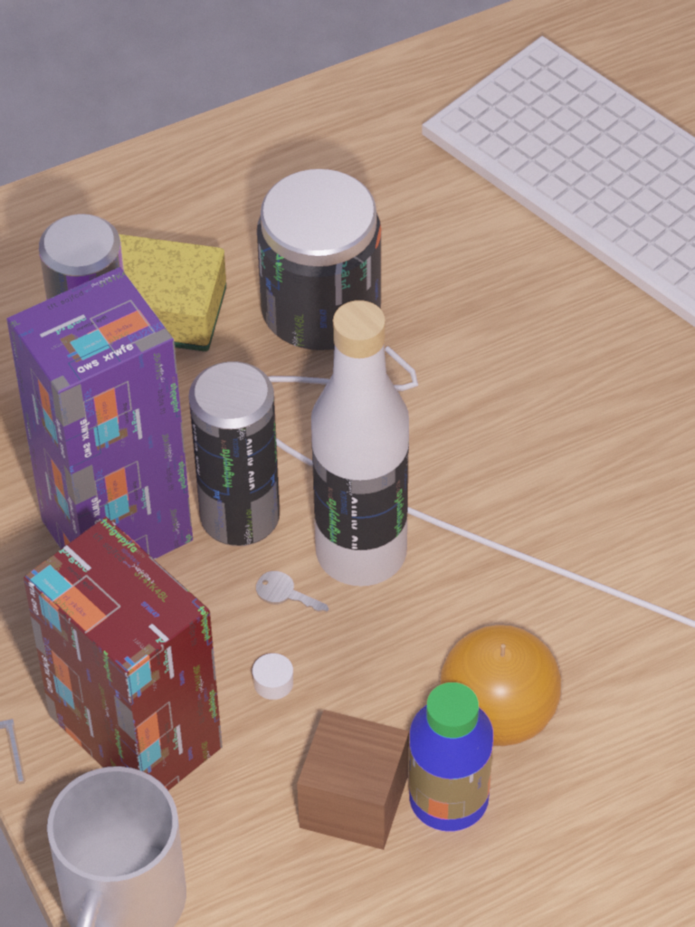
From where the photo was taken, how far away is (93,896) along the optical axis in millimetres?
1498

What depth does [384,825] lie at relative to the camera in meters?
1.576

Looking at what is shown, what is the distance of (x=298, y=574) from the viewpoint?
1722 millimetres

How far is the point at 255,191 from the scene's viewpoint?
6.314 feet

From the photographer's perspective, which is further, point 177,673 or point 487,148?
point 487,148

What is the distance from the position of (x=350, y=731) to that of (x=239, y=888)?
115mm

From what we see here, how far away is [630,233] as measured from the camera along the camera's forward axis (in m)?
1.874

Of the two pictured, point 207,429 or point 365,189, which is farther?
point 365,189

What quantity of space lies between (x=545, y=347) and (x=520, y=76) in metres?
0.249

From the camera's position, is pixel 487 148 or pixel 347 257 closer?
pixel 347 257

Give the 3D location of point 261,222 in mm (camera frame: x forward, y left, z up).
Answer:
(1792, 58, 163)

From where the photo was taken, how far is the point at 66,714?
1.629 meters

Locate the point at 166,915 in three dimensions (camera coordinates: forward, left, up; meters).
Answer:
(1.551, 0.106, -0.264)

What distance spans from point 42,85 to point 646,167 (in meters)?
1.399

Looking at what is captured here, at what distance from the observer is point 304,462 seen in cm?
177.4

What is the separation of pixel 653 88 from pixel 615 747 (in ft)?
1.882

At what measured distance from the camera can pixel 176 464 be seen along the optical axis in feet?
5.468
